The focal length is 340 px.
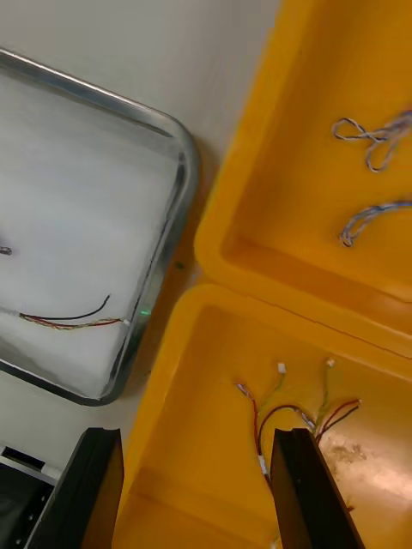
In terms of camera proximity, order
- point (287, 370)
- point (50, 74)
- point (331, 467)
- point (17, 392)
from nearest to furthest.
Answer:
point (50, 74), point (287, 370), point (331, 467), point (17, 392)

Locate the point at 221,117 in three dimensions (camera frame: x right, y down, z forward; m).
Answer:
(0.017, -0.115, 0.246)

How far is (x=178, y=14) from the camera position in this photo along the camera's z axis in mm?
231

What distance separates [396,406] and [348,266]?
135mm

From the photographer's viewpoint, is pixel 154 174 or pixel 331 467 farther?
pixel 331 467

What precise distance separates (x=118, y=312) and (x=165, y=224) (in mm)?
92

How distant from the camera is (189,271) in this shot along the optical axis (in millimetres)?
285

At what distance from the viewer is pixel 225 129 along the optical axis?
0.249 metres

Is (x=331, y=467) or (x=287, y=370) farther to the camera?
(x=331, y=467)

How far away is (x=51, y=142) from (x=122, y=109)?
7.6 cm

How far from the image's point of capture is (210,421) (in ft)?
1.062

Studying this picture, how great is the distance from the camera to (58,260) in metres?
0.295

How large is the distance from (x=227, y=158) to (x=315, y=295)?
98 millimetres

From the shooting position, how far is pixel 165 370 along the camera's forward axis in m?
0.238

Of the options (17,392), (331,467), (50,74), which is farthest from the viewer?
(17,392)

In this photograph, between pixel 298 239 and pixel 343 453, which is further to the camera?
pixel 343 453

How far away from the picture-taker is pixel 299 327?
0.213 metres

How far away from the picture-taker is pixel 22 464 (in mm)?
640

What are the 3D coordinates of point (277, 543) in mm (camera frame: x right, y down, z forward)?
(83, 283, 352)

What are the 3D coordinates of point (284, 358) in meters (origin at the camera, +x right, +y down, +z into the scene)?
(0.074, 0.072, 0.291)

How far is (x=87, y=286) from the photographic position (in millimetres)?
297

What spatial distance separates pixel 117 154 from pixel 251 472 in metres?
0.319

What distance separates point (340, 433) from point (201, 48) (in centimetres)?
33.5
